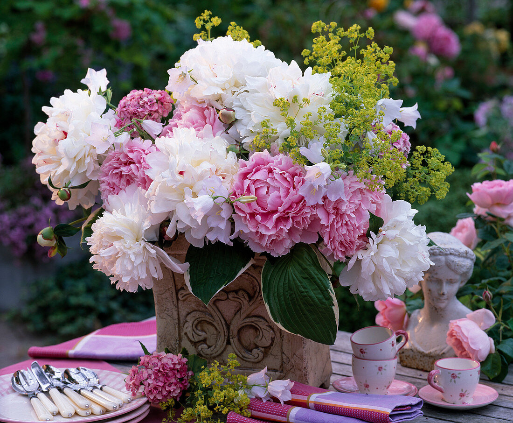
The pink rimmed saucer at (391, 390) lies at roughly 1134 mm from the camera.
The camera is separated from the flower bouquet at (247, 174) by 984 mm.
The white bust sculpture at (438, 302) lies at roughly 1211 mm from the camera.
